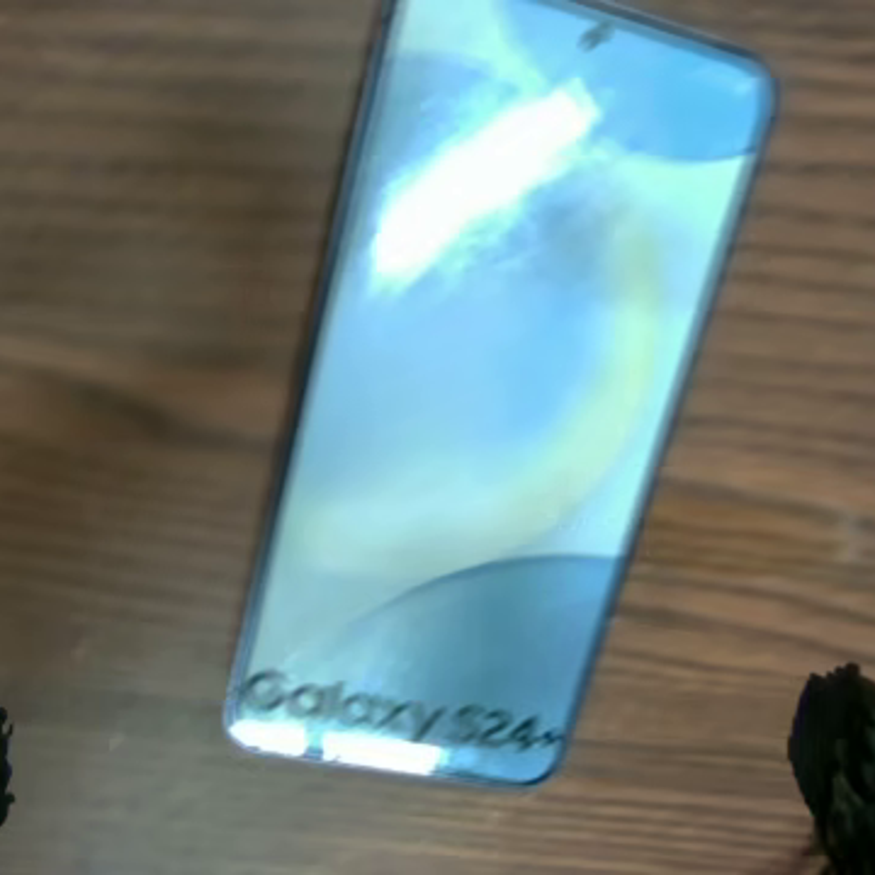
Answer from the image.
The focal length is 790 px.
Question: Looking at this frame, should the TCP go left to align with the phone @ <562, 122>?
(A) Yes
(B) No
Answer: B

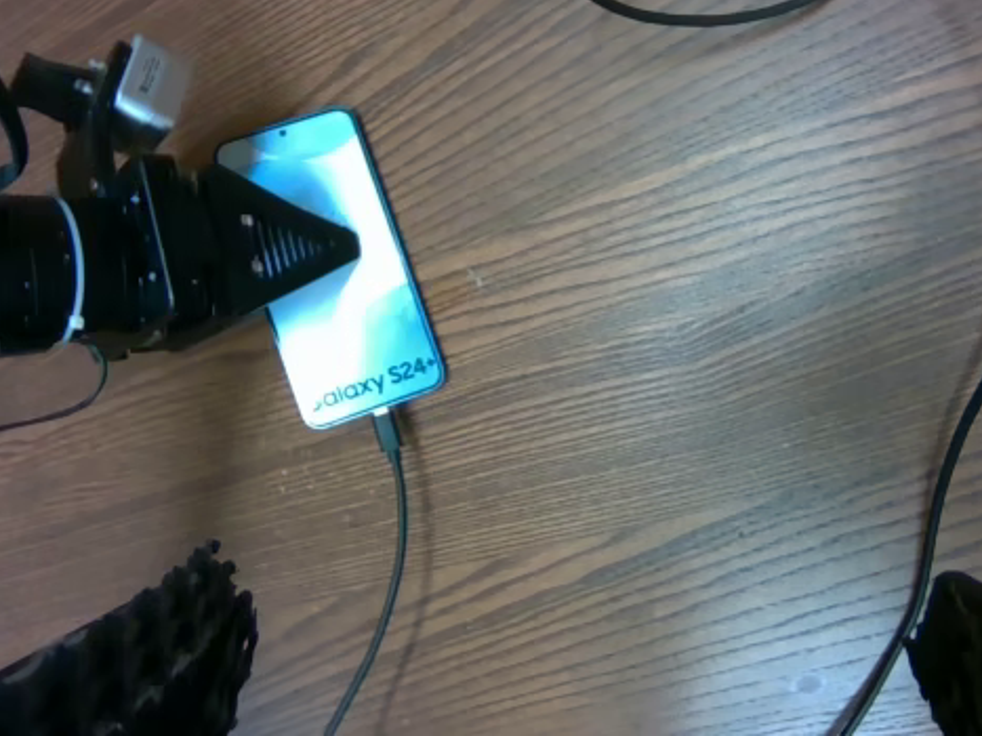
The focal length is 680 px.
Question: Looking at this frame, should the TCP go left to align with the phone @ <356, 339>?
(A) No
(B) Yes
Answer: B

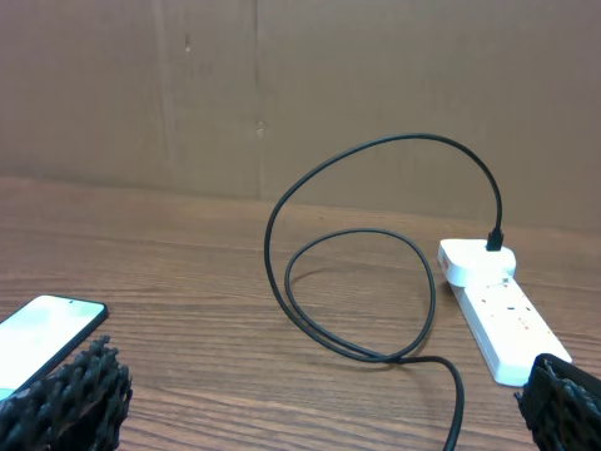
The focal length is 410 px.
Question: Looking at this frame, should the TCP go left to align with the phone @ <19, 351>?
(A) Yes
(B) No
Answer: A

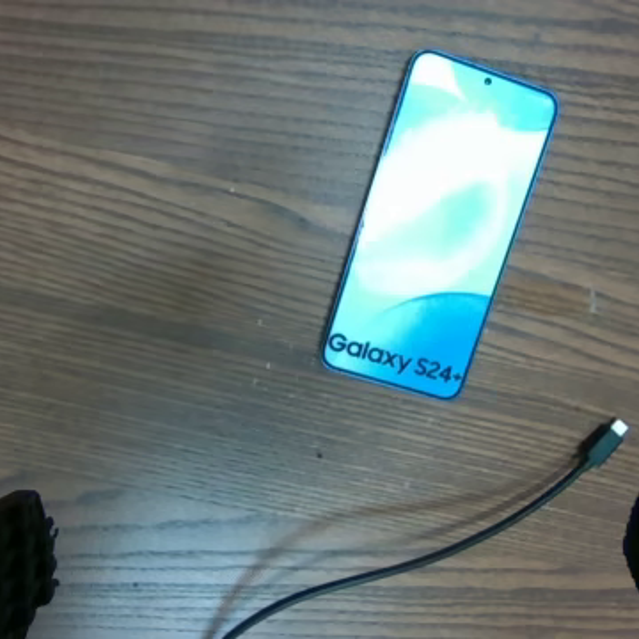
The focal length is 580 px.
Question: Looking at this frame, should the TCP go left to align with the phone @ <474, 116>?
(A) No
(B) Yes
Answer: A

